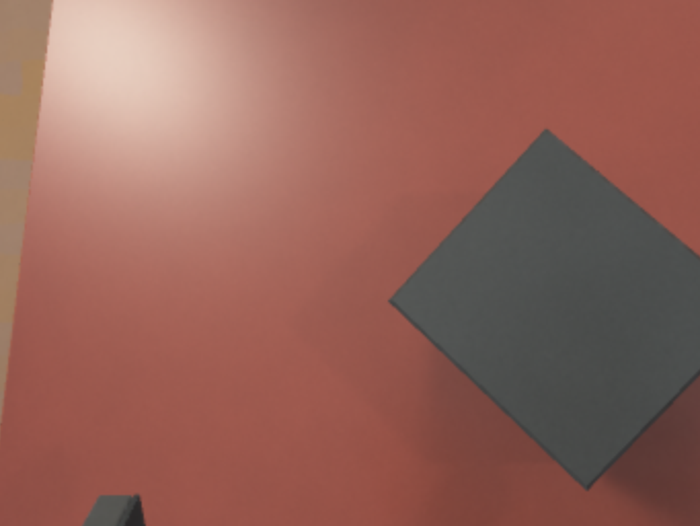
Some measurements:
**quick check: the surface at column 347, row 383 or the block at pixel column 573, row 309 closer to cam?**
block at pixel column 573, row 309

**What is the direct line distance between the surface at column 674, row 181 and the block at pixel column 573, row 309? (in inches)**
2.8

**Distance between the surface at column 380, row 272 and the surface at column 33, row 270 please
(in inches)**
4.4

**distance from the surface at column 70, row 11 to the surface at column 347, row 383? (in inches)**
6.0

**What is the true 3D distance from the surface at column 553, row 395 to the surface at column 698, row 502? (in inches)**
2.8

